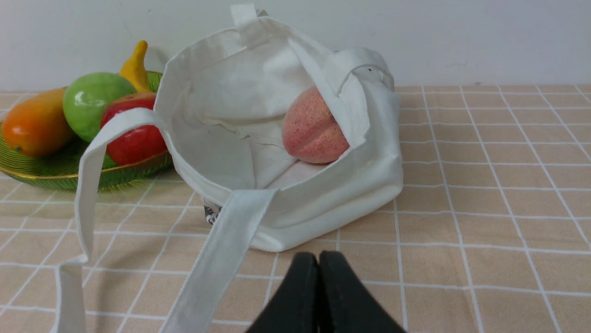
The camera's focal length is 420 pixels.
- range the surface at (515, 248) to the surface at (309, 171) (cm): 18
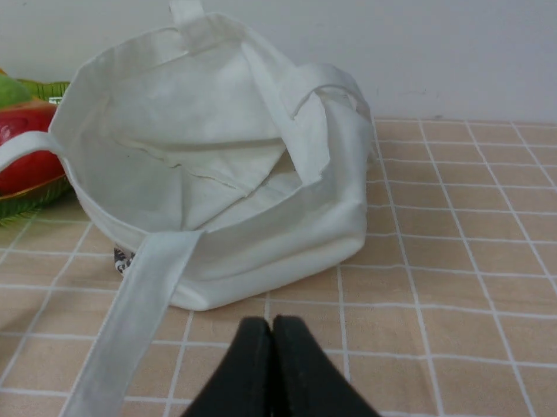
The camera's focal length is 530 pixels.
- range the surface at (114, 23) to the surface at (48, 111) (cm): 16
